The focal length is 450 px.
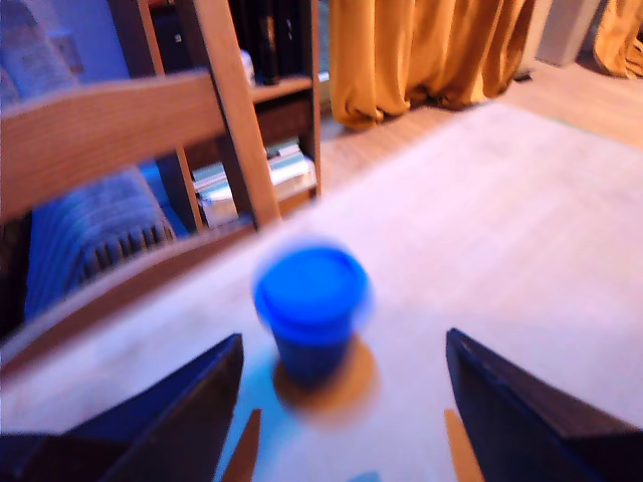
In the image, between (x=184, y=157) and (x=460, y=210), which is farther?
(x=184, y=157)

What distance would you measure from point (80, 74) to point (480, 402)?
1.223 m

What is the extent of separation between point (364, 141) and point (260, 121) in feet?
2.034

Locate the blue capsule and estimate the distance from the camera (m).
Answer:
(308, 307), 0.127 m

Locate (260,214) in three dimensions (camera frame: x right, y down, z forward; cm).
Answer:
(-5.9, -2.8, 41.3)

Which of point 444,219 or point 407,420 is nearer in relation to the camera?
point 407,420

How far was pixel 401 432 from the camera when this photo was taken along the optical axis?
0.145m

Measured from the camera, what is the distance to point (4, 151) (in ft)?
0.893

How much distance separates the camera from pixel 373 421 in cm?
14.8

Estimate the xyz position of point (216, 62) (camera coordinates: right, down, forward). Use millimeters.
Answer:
(-81, -136, 340)

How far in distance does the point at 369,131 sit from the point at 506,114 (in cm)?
146.0

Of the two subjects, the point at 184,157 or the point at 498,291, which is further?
the point at 184,157

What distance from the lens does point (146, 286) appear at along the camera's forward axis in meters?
0.359

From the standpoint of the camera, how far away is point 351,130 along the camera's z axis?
1.730m

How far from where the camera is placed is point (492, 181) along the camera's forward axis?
0.812 ft

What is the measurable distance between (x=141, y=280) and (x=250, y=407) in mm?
235

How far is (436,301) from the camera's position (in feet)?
0.609

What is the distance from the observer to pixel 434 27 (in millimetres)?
1583
